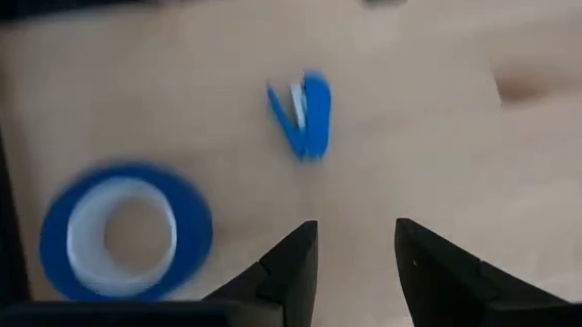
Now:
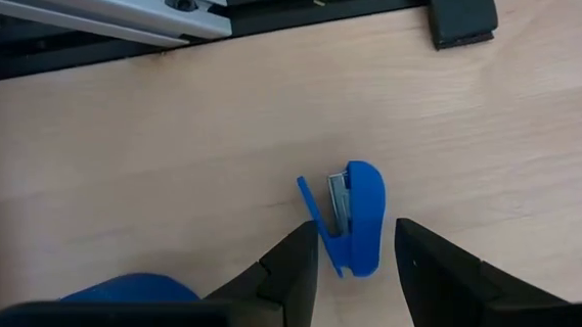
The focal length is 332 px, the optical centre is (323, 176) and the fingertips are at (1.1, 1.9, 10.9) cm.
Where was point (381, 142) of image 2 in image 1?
[328, 62]
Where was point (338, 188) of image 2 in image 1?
[297, 94]
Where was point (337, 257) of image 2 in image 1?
[297, 146]
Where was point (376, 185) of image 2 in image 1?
[325, 93]
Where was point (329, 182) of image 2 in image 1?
[291, 90]
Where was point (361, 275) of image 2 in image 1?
[316, 157]
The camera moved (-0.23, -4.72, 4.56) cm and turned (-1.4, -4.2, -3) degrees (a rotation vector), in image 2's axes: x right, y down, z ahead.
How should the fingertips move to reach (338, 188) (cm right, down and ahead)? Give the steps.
Same point in image 1: (297, 94)
Lens distortion: small
Without the rotation = (297, 94) rotated by (1.4, 4.2, 3) degrees = (326, 85)
Shift in y = 85 − 188 = -103 px
Pixels from centre = 85 − 176 = -91 px
Depth = (focal length × move down − pixels from centre × move ahead) / shift = (332 × (-4.72) − (-91) × 4.56) / (-103) = (-1567.04 − (-414.96)) / (-103) = -1152.08 / (-103) = 11.2 cm
Right of the camera = (x − centre x) × depth / focal length = (338 − 323) × 11.2 / 332 = 0.5 cm
Down from the camera = (y − centre y) × depth / focal length = (188 − 176) × 11.2 / 332 = 0.4 cm
Offset = (right, down, depth) − fingertips = (0.5, 0.4, 11.2) − (1.1, 1.9, 10.9) = (-0.6, -1.5, 0.3) cm
Between the fingers? maybe
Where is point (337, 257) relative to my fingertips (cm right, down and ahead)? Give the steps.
Same point in image 1: (297, 146)
Lens distortion: small
Without the rotation = (297, 146) rotated by (1.4, 4.2, 3) degrees = (323, 137)
Shift in y = 137 − 257 = -120 px
Pixels from centre = 137 − 176 = -39 px
Depth = (focal length × move down − pixels from centre × move ahead) / shift = (332 × (-4.72) − (-39) × 4.56) / (-120) = (-1567.04 − (-177.84)) / (-120) = -1389.2 / (-120) = 11.6 cm
Right of the camera = (x − centre x) × depth / focal length = (337 − 323) × 11.6 / 332 = 0.5 cm
Down from the camera = (y − centre y) × depth / focal length = (257 − 176) × 11.6 / 332 = 2.8 cm
Offset = (right, down, depth) − fingertips = (0.5, 2.8, 11.6) − (1.1, 1.9, 10.9) = (-0.6, 0.9, 0.7) cm
Between the fingers? maybe
